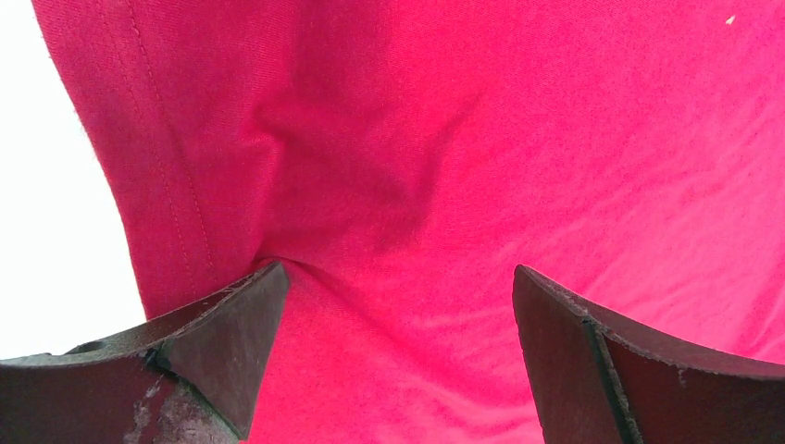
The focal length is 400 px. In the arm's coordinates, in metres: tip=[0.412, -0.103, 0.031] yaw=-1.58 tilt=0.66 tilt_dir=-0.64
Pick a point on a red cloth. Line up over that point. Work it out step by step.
Red cloth: at (404, 145)
Where the gripper would land: (373, 249)
Offset right in the image ≈ 0.013 m
Offset up in the image ≈ 0.043 m
Image right, in the arm's axes = (cos(yaw), sin(yaw)) = (cos(-1.58), sin(-1.58)) = (-0.009, -1.000)
Image up, in the arm's axes = (-sin(yaw), cos(yaw)) = (1.000, -0.009)
Move = offset right × image right + offset up × image up = 0.013 × (-0.009, -1.000) + 0.043 × (1.000, -0.009) = (0.043, -0.013) m
New position = tip + move = (0.412, -0.103) + (0.043, -0.013) = (0.455, -0.116) m
Distance to move = √(0.043² + (-0.013)²) = 0.045 m
Lined up already (within 0.02 m)? 0.045 ≥ 0.02, so no
